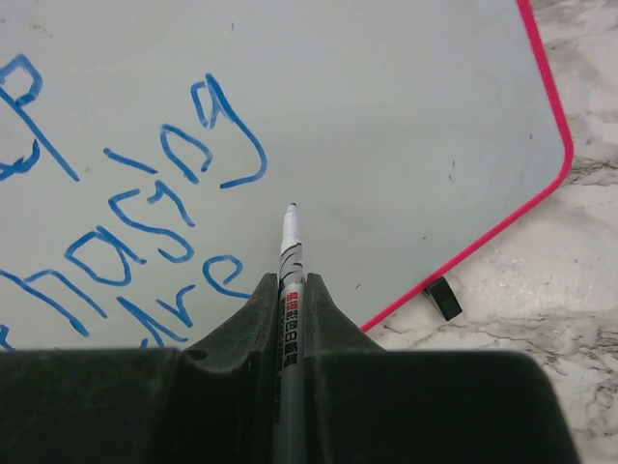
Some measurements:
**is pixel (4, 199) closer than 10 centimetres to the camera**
No

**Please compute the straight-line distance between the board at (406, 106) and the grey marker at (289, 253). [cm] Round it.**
12

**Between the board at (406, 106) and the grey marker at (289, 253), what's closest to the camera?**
grey marker

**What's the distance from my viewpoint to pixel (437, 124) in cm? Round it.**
22

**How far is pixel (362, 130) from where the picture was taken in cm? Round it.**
21

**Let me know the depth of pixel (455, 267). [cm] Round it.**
27

